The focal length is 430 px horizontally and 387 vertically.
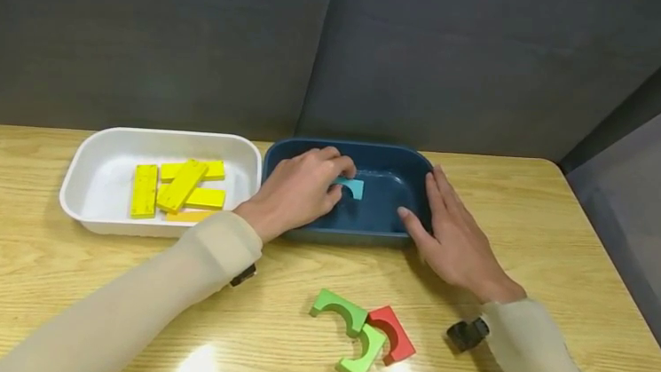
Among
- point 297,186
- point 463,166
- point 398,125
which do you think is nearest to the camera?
point 297,186

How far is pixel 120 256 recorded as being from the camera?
54.1cm

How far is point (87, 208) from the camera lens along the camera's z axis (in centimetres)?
56.6

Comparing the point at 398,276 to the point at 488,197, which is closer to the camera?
the point at 398,276

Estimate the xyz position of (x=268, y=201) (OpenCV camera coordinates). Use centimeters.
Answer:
(-6.7, 1.8, 47.3)

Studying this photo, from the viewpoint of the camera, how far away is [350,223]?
62.6cm

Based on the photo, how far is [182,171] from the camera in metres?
0.594

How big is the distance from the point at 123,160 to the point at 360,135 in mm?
356

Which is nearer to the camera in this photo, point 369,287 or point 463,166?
point 369,287

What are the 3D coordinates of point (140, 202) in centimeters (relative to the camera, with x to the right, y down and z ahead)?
(-25.5, 2.6, 56.8)

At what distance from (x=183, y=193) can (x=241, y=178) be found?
3.84 inches

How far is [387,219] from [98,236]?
0.392 m

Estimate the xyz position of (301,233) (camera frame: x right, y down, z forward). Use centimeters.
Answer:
(-4.0, 7.0, 59.7)

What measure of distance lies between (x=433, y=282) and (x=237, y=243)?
11.58 inches

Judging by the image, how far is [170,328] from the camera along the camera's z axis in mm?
510

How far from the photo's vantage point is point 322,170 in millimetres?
486

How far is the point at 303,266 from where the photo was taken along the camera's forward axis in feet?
1.894

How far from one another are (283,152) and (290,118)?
59 millimetres

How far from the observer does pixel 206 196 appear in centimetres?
60.2

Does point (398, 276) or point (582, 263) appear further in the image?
point (582, 263)

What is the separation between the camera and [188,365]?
48.6cm

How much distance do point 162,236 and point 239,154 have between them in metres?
0.175

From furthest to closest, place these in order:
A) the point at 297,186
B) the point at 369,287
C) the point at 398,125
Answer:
the point at 398,125 → the point at 369,287 → the point at 297,186
